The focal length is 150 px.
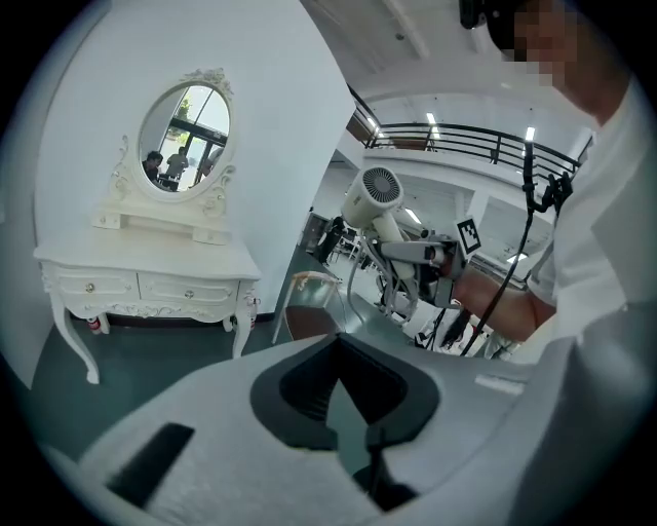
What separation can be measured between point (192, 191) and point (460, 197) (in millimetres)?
3485

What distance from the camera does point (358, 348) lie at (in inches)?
3.38

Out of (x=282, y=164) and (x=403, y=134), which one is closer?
(x=282, y=164)

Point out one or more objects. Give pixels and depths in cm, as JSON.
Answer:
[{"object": "dryer", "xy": [374, 197], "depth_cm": 19.5}]

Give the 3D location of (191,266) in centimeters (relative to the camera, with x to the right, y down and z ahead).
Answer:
(-53.6, 2.0, 47.6)

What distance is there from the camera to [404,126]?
94.87 inches

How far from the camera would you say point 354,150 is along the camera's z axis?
289.9 centimetres

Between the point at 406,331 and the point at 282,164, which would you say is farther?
the point at 406,331

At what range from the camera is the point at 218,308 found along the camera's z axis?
57.6 cm

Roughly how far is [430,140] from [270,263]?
135.82 inches

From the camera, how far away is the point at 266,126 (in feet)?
2.282

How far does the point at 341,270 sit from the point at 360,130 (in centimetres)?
347.1

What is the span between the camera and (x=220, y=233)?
712 millimetres

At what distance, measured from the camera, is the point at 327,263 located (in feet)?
14.060

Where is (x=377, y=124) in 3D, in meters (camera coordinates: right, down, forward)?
(1.029, -3.074, 2.741)

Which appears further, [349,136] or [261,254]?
[349,136]

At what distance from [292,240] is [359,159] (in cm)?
298.9

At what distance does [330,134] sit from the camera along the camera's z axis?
0.971 m
